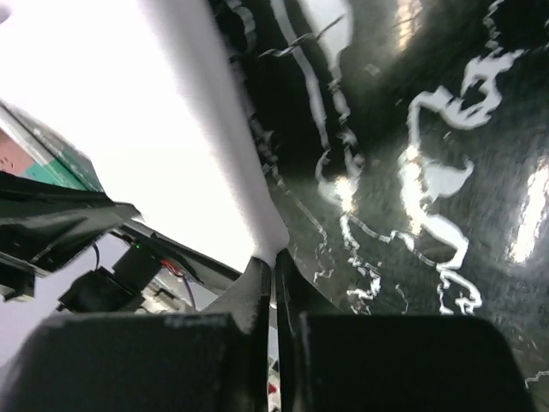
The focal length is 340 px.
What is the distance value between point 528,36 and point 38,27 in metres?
0.183

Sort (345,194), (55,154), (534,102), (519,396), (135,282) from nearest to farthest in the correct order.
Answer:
(519,396)
(534,102)
(345,194)
(55,154)
(135,282)

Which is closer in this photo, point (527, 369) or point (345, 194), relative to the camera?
point (345, 194)

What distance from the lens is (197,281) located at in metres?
0.556

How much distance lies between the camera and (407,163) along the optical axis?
0.115 meters

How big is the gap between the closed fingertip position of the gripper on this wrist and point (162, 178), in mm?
85

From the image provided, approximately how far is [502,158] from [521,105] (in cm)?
1.8

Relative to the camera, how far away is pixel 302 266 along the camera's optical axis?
24.7cm

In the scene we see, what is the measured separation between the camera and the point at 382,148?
11.6cm

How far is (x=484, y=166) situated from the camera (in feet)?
0.324

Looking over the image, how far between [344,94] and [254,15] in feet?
0.123

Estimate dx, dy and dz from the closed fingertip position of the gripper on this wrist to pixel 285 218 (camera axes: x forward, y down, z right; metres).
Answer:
(0.053, -0.014, 0.006)

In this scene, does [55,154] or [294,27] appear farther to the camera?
[55,154]

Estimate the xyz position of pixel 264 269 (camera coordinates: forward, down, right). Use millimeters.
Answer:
(113, 20, -4)

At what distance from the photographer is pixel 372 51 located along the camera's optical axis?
91 millimetres

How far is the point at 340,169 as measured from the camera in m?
0.138

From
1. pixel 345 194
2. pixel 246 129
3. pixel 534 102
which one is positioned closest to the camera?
pixel 534 102

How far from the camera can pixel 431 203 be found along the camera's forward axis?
123mm

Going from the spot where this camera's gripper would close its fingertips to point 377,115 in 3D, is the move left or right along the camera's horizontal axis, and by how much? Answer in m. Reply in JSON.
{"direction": "right", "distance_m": 0.033}

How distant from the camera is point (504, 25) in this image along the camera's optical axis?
71 millimetres

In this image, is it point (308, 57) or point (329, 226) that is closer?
point (308, 57)

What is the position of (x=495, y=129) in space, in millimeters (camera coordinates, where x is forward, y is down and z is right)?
(88, -21, 58)

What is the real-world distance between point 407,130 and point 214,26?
0.071m

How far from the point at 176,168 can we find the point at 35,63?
10.0 centimetres

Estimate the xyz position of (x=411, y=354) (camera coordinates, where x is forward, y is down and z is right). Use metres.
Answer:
(0.032, 0.014, 0.013)

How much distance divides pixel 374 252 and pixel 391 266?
12mm

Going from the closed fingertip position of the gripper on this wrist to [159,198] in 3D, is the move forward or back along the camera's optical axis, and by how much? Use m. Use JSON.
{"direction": "forward", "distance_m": 0.074}
